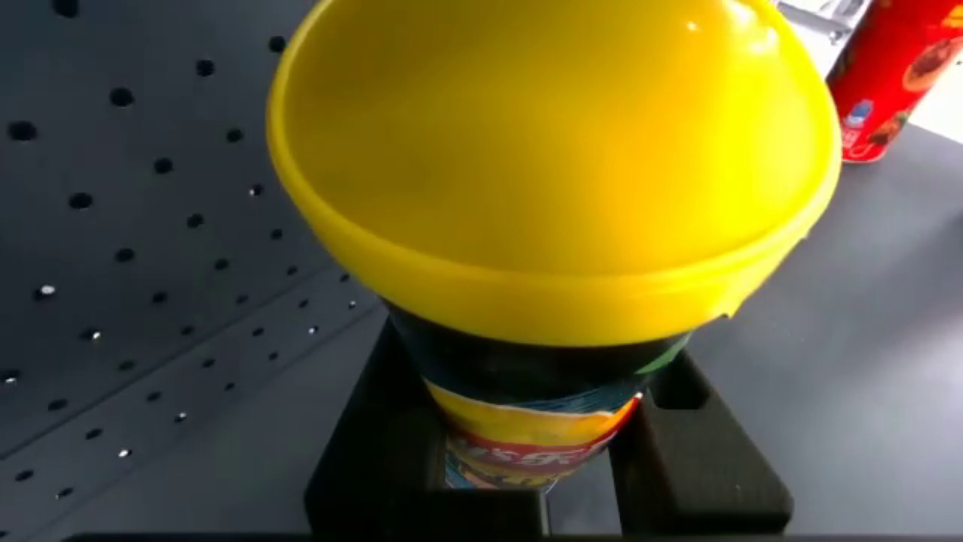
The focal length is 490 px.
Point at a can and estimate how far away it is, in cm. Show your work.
Pixel: (905, 45)
Edge pixels: (850, 42), (923, 96)
Apparent size = √((923 − 850)² + (96 − 42)²) = 91 px
True size ≈ 6.1 cm
Distance from the camera = focal length × true size / apparent size = 490 × 6.1 / 91 = 32.8 cm
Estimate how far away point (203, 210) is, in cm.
19.6
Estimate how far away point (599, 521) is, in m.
0.214
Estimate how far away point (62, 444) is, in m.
0.198
